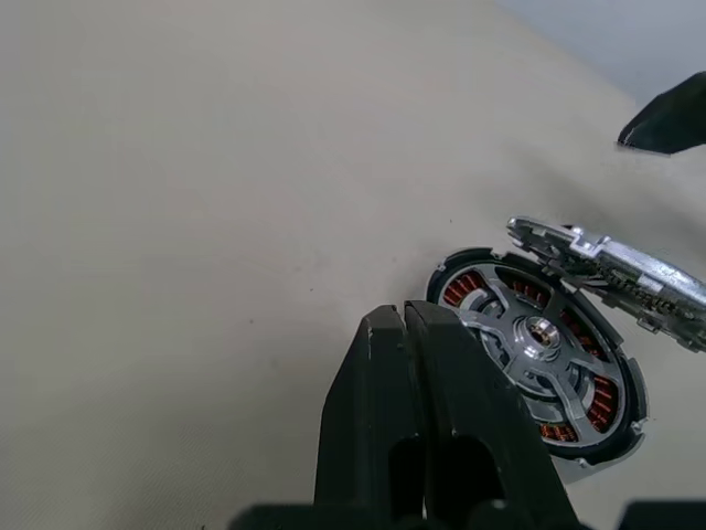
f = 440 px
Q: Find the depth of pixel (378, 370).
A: 7.0 cm.
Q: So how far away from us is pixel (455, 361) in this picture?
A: 7.1 cm.
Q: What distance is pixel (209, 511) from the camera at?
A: 9.8 cm.
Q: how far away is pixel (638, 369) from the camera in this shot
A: 14.6 cm.
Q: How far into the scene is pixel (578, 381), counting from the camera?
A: 14.0 cm.
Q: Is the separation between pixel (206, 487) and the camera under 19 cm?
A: Yes.
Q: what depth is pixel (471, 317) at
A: 14.2 cm.
